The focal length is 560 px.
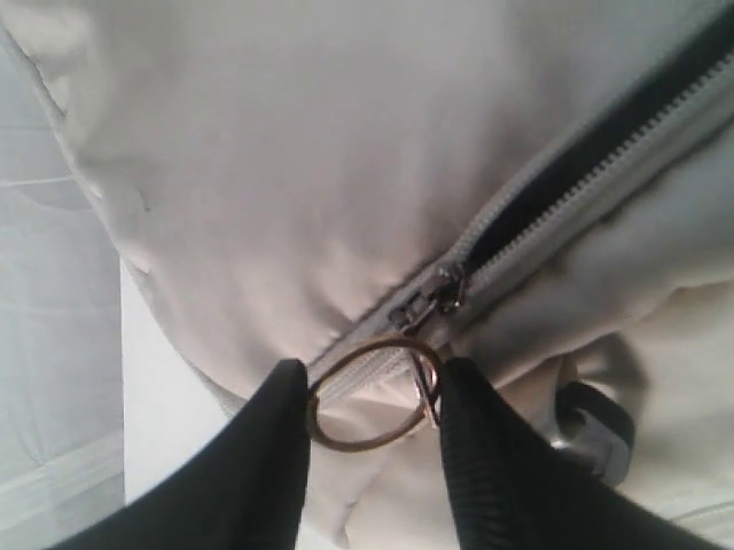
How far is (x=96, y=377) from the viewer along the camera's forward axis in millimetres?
677

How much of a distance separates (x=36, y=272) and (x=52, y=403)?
0.156 meters

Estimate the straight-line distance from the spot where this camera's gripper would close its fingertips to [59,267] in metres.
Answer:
0.599

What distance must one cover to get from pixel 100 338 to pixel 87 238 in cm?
12.2

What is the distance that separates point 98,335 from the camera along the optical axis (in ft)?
2.187

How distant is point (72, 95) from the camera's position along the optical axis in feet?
0.808

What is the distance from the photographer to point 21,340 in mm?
602

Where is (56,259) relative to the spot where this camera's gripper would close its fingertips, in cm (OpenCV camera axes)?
(-33.4, -2.1, 49.4)

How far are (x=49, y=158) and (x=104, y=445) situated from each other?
354mm

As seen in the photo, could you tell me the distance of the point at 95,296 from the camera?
655mm

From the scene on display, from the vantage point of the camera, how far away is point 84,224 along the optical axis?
62.9 centimetres

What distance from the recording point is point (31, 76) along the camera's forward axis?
255mm

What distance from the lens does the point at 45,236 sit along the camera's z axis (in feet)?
1.969

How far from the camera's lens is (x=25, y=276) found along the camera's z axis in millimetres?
594

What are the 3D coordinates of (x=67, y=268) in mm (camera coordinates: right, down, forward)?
(-326, 21, 624)

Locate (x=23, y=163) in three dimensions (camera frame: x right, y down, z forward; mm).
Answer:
(-342, -87, 571)

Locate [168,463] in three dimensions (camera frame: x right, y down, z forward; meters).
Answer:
(-0.189, 0.205, 0.545)

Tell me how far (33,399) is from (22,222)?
19.7 cm

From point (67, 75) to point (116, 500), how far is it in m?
0.653
